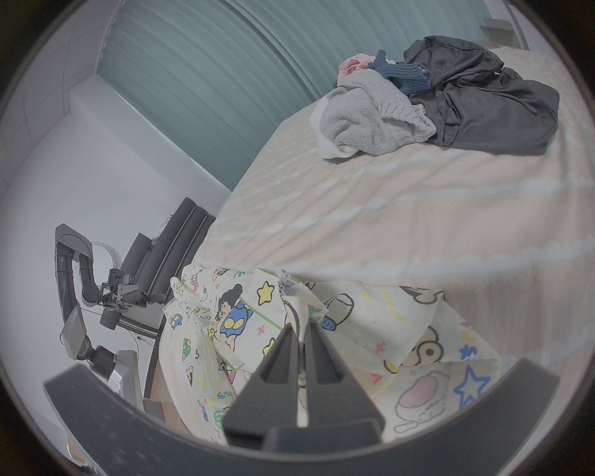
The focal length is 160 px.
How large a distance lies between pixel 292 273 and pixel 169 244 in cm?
187.0

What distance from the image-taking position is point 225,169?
1.85 meters

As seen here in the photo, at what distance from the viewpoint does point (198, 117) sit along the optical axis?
1256mm

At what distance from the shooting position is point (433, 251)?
111 mm

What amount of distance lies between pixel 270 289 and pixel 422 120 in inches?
11.15

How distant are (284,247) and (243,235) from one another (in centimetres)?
15.2

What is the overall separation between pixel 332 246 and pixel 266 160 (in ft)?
1.86

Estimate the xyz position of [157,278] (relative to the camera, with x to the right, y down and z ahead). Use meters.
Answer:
(-1.444, 0.413, 1.306)

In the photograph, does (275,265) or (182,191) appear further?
(182,191)

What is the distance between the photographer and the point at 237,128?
1379 millimetres

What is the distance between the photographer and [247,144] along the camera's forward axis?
5.071 feet

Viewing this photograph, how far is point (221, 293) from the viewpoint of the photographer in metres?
0.23

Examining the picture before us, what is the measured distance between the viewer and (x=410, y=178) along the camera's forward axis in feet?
0.53

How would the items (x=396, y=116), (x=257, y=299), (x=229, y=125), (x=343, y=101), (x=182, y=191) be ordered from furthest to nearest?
(x=182, y=191), (x=229, y=125), (x=343, y=101), (x=396, y=116), (x=257, y=299)

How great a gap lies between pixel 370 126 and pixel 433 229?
0.18 metres

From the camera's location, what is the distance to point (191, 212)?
171.9 cm

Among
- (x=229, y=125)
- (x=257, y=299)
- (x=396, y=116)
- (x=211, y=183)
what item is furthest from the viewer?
(x=211, y=183)

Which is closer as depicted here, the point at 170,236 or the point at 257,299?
the point at 257,299

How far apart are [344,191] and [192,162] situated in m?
2.23

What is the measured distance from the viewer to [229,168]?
6.024ft

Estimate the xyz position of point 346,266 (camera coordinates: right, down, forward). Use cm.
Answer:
(5.0, 2.8, 15.8)

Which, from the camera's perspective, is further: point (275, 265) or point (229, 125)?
point (229, 125)

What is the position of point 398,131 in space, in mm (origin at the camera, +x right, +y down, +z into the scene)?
(148, -156, 184)
